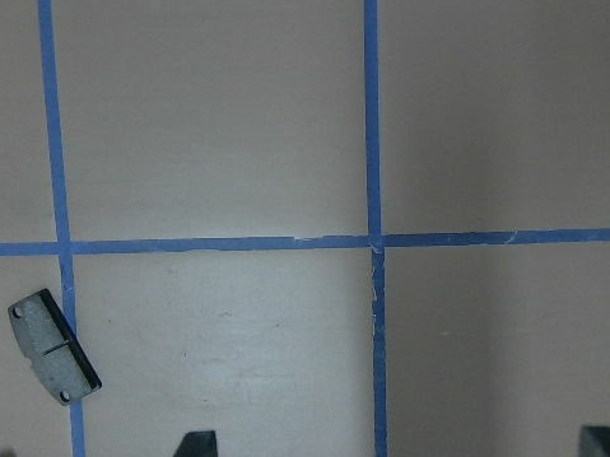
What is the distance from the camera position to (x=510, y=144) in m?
0.436

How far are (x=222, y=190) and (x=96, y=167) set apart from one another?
0.319 ft

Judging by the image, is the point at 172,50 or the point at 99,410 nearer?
the point at 172,50

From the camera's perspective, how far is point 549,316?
446 mm

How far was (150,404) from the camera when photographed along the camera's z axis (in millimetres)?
479

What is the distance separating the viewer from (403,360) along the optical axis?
459 millimetres

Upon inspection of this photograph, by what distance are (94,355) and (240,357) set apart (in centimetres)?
11.4

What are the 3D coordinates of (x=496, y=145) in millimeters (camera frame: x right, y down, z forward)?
(144, -63, 437)

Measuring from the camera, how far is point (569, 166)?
1.422 ft

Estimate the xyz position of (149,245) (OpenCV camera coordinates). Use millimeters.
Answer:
(-119, 13, 465)

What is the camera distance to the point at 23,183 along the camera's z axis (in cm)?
46.8

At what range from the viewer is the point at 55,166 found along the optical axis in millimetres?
464

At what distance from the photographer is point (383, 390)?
463 millimetres

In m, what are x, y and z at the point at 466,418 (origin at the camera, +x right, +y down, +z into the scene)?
(0.128, 0.150, 0.460)

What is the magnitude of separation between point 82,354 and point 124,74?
0.218 meters

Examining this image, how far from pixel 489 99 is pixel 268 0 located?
180 mm

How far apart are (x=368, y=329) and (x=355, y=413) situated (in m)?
0.069

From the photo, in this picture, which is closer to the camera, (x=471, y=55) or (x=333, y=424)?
(x=471, y=55)

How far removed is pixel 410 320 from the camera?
0.455 metres

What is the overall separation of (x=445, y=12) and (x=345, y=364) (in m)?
0.278
